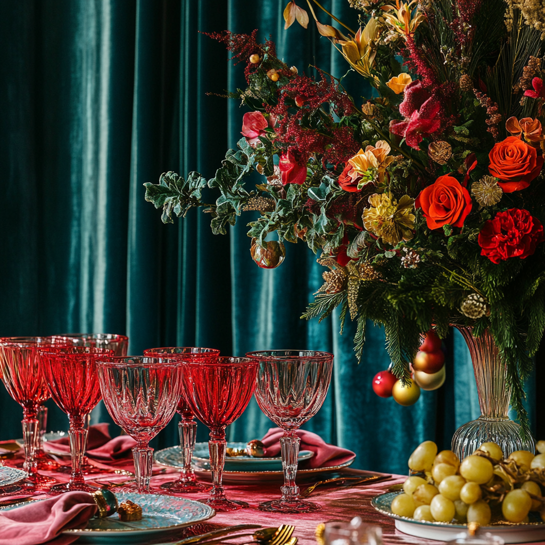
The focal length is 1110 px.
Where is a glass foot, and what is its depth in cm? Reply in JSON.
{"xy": [289, 506], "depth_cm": 116.9}
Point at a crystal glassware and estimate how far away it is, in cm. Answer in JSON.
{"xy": [291, 409], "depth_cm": 117.7}
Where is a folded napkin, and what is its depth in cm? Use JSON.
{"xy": [310, 444], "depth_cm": 137.2}
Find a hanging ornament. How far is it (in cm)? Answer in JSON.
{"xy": [267, 253], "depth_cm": 126.4}
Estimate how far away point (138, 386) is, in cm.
113.8
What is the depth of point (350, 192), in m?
1.186
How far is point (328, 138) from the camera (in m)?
1.186
